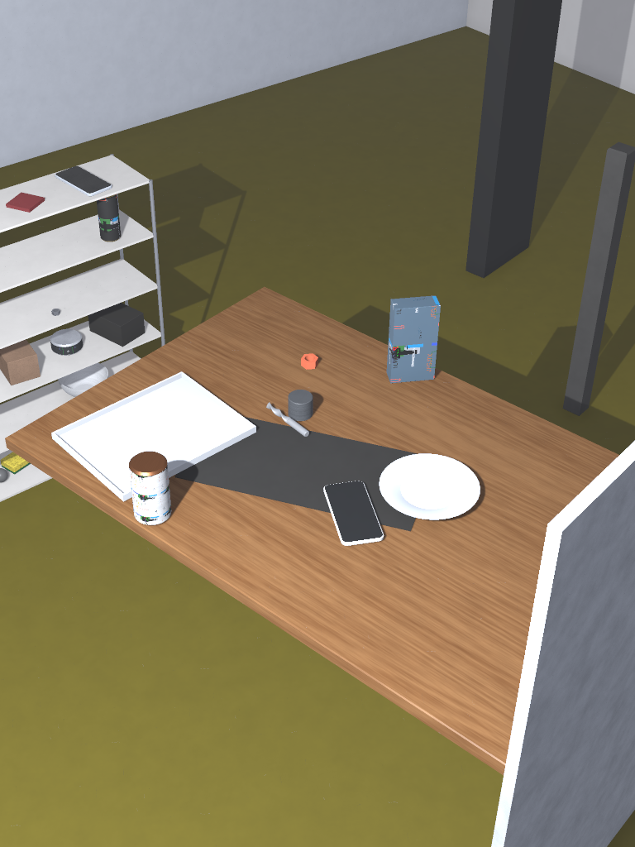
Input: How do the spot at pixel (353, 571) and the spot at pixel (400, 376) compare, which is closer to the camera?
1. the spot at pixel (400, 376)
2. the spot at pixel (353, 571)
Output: 2
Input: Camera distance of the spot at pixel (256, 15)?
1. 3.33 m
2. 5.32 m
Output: 2
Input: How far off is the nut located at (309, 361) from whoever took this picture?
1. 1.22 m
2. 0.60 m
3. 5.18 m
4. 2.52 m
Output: 4
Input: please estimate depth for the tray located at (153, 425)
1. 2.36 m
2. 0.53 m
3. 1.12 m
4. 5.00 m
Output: 1
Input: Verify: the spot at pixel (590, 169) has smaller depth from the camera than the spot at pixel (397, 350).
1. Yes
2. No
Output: 2
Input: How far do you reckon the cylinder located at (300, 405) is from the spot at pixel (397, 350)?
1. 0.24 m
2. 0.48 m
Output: 1
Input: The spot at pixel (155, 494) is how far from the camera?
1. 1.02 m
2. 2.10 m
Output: 2
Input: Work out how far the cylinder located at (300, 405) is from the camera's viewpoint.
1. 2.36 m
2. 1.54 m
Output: 1
